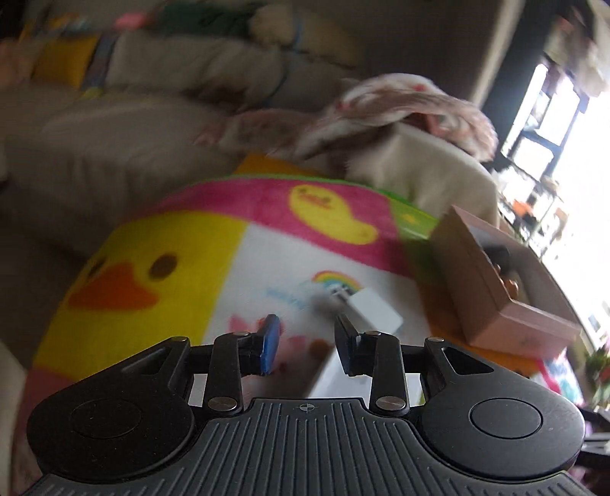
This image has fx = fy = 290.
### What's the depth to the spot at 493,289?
About 9.3 inches.

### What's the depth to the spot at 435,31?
About 33.1 inches.

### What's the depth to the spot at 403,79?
About 19.5 inches.

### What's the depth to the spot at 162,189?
About 19.4 inches.

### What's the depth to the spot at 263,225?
About 11.1 inches.

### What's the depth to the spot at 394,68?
About 36.3 inches.

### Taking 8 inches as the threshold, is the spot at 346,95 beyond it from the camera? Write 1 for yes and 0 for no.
1

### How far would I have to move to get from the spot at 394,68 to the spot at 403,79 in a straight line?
About 22.9 inches.

